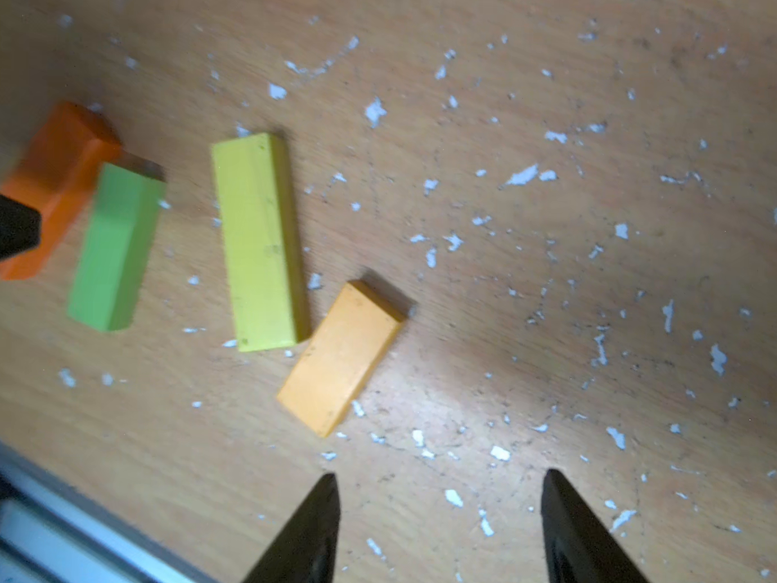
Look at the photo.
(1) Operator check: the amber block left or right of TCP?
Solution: left
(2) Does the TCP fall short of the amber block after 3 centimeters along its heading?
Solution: yes
